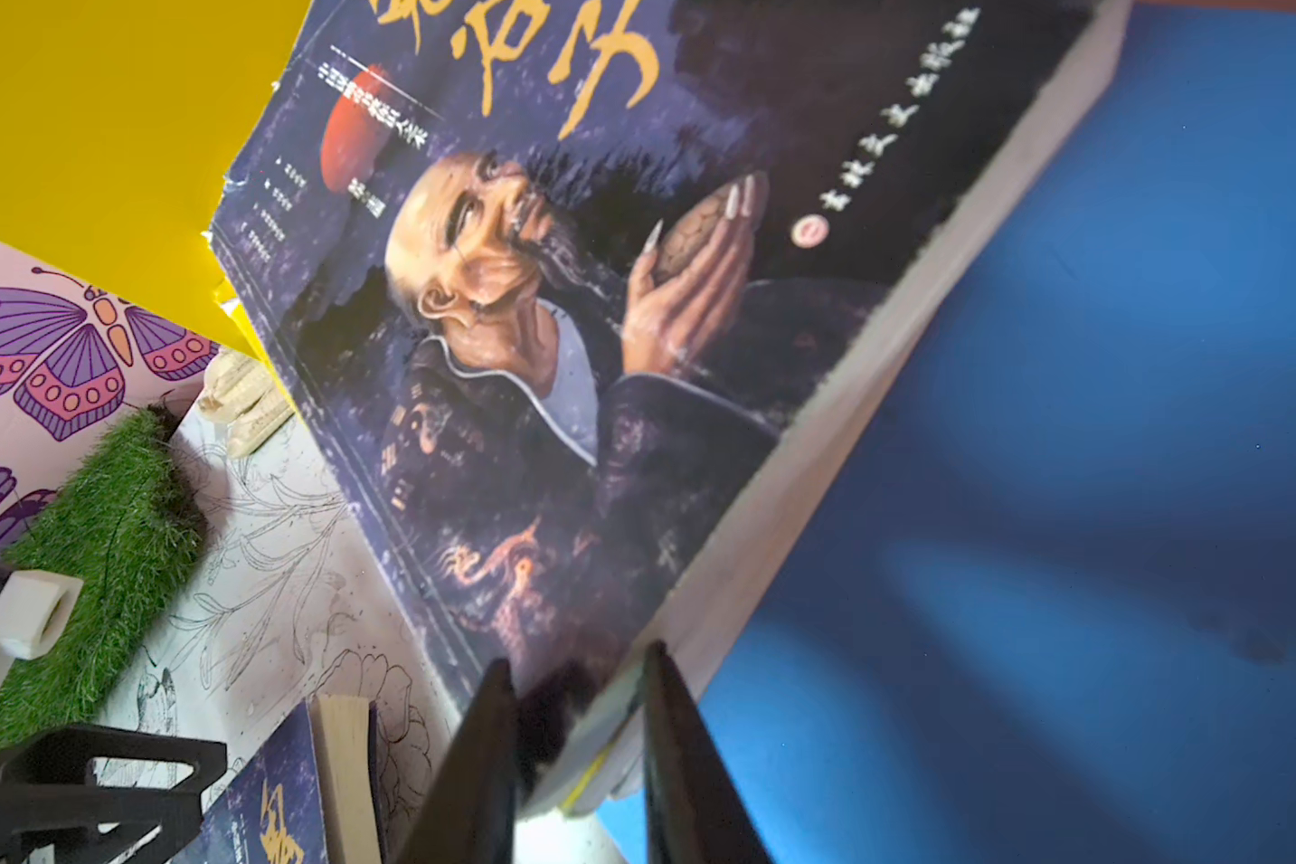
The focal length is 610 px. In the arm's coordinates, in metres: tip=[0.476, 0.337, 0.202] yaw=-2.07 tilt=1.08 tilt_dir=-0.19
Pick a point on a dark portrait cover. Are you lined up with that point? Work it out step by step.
Dark portrait cover: pixel (617, 239)
Where the gripper would land if lowered vertically: (569, 694)
Error right in the picture ~ 0.017 m
Error up in the picture ~ 0.070 m
Picture right, in the arm's axes = (cos(yaw), sin(yaw)) = (cos(-2.07), sin(-2.07)) = (-0.479, -0.878)
Picture up, in the arm's axes = (-sin(yaw), cos(yaw)) = (0.878, -0.479)
Move = error right * picture right + error up * picture up = 0.017 * (-0.479, -0.878) + 0.070 * (0.878, -0.479) = (0.053, -0.048) m
Target = tip + move = (0.476, 0.337) + (0.053, -0.048) = (0.529, 0.289) m
Distance to move = sqrt(0.053**2 + (-0.048)**2) = 0.072 m
Lined up (within 0.02 m)? 0.072 >= 0.02, so no
